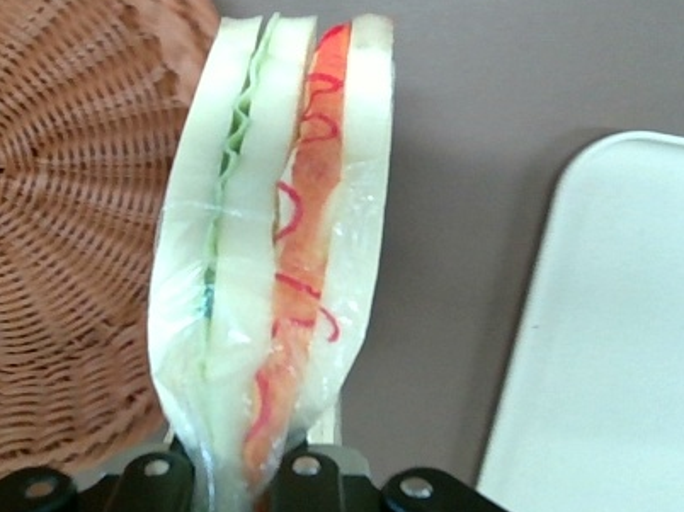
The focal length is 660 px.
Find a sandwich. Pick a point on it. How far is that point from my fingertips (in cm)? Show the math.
Where the fingertips would meet: pixel (251, 415), depth ≈ 16.3 cm
Sandwich: pixel (276, 245), depth ≈ 13.6 cm
Forward = object depth - fingertip depth = 13.6 - 16.3 = -2.7 cm
Right of the fingertips ≈ 0.7 cm
Down from the fingertips ≈ -4.4 cm
Distance = √(forward² + right² + down²) = √((-2.7)² + 0.7² + (-4.4)²) = 5.2 cm
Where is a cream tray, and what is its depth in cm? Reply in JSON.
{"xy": [679, 366], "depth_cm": 32.6}
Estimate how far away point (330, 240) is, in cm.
13.6
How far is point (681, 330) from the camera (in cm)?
32.1
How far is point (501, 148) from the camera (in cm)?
30.7
